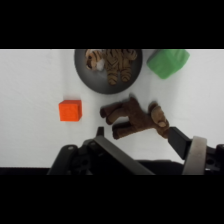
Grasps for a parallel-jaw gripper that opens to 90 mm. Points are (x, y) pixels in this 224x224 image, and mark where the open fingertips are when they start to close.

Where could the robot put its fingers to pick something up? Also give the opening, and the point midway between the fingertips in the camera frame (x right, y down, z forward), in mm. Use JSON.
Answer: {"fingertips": [[73, 96], [75, 122]], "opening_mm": 88, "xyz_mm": [-124, -12, 391]}

